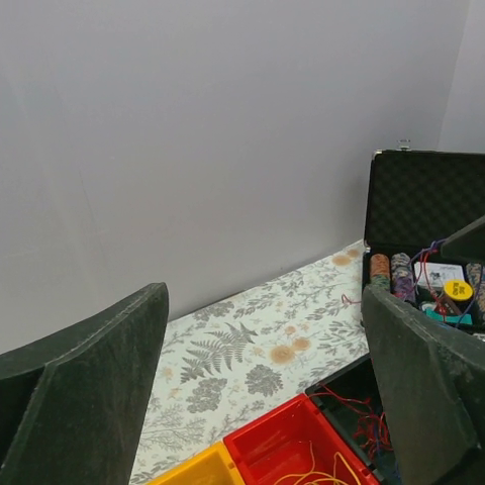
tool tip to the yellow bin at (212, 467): 15.9 inches
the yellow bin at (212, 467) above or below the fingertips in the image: below
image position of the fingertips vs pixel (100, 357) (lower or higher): higher
